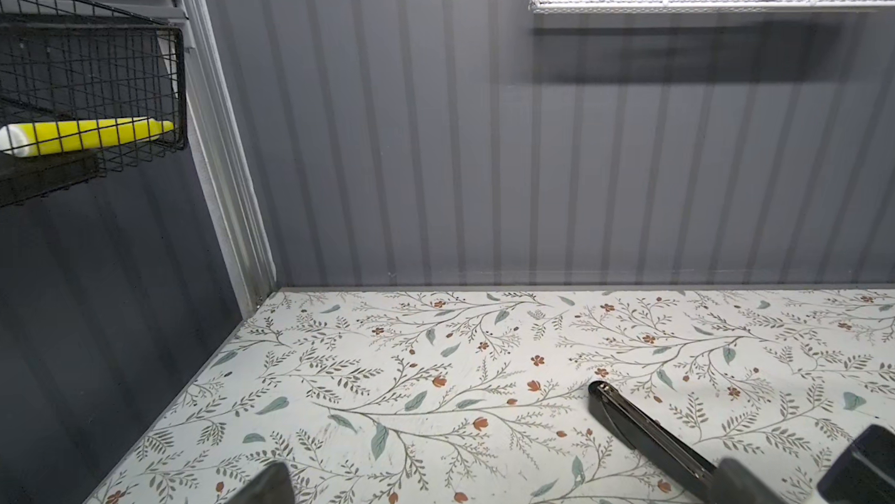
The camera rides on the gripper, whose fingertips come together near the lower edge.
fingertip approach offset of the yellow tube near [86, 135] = 19.9 cm
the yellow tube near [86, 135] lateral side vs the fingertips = Left
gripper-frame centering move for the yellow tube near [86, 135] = Left 25.0 cm; up 2.7 cm
